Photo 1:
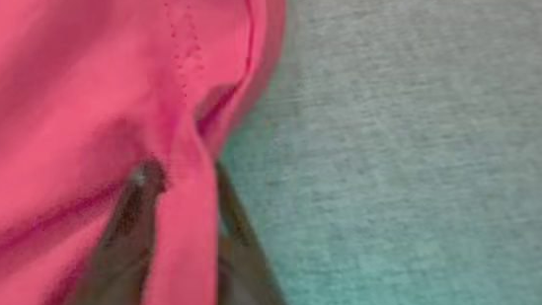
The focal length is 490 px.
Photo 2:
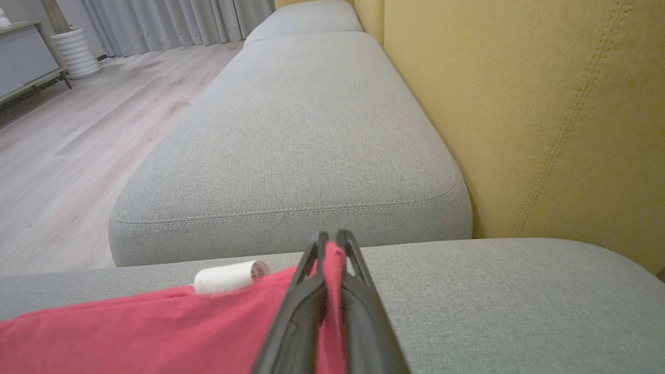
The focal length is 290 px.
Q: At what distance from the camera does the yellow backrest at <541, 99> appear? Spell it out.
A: three hundred sixteen millimetres
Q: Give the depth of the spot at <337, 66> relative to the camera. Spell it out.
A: seven hundred eighty-nine millimetres
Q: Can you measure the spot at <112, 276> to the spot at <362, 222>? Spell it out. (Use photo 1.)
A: fifty-four millimetres
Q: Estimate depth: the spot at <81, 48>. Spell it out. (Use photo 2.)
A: two thousand four hundred seventy-seven millimetres
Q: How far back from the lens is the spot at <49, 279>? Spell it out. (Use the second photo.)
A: two hundred ninety millimetres
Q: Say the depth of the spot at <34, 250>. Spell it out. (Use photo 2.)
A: eight hundred forty-six millimetres
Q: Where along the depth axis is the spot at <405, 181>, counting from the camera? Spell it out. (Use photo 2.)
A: four hundred six millimetres
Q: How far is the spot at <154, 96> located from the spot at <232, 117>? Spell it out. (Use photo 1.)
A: seventeen millimetres
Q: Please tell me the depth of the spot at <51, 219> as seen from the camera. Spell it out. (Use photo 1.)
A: eighty-eight millimetres
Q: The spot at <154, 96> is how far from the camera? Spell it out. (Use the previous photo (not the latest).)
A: ninety-eight millimetres
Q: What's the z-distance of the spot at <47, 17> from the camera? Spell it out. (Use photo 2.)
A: two thousand three hundred seventy-nine millimetres
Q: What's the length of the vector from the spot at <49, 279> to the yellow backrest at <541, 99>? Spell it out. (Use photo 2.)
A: five hundred sixty-three millimetres
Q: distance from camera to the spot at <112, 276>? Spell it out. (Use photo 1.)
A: sixty-nine millimetres
